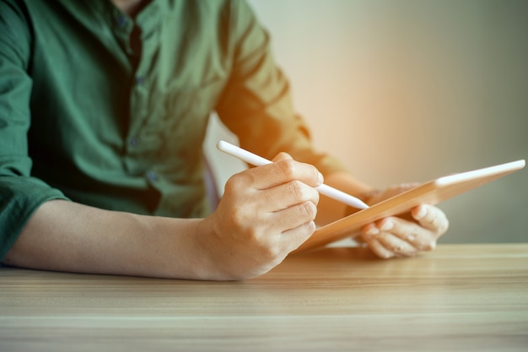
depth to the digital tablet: 81 centimetres
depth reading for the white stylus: 78 centimetres
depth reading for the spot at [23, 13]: 107 centimetres
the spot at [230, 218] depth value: 76 centimetres
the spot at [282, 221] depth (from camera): 76 centimetres
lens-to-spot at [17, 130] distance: 96 centimetres
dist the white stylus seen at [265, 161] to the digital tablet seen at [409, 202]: 15 centimetres
